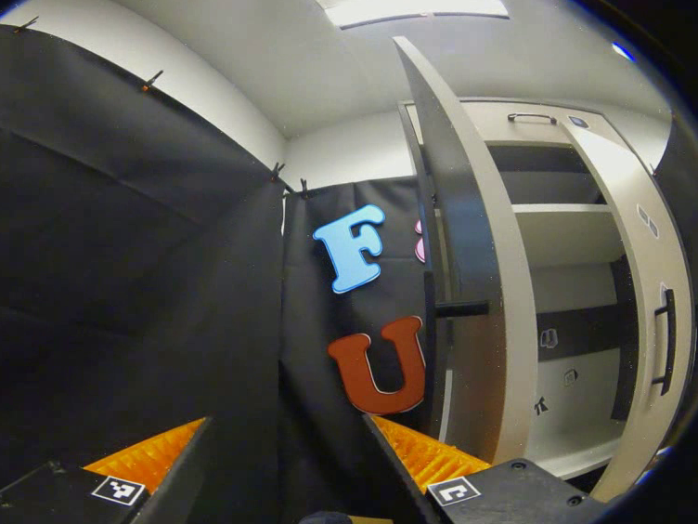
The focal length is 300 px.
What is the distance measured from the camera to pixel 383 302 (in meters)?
1.02

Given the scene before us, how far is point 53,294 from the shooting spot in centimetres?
30.6

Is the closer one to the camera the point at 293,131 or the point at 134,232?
the point at 134,232

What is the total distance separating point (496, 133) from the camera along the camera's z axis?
42.3 cm

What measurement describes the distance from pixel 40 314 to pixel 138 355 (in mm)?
233

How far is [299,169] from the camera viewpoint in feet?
6.23

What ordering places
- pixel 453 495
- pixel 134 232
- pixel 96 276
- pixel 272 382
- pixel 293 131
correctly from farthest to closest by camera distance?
pixel 293 131, pixel 272 382, pixel 134 232, pixel 96 276, pixel 453 495

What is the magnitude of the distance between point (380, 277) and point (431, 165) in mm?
655

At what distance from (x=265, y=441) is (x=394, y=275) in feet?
2.56

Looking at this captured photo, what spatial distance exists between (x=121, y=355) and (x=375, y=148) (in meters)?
1.80

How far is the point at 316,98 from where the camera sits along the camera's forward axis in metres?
1.72

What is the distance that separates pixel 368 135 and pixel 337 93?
1.278ft

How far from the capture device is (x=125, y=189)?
0.48 m

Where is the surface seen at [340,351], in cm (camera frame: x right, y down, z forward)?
(-2.4, 34.1, 97.7)

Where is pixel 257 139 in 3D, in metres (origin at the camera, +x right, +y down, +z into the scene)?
(-0.519, -0.860, 1.638)

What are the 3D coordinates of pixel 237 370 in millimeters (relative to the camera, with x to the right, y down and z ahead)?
(-304, 340, 743)

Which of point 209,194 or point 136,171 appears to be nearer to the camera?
point 136,171

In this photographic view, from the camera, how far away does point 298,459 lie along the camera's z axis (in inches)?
32.49

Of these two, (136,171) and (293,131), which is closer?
(136,171)

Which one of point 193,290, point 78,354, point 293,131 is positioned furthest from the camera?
point 293,131

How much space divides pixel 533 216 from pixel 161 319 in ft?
2.34

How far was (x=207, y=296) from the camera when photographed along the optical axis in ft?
2.27

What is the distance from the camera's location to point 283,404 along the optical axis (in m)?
0.90
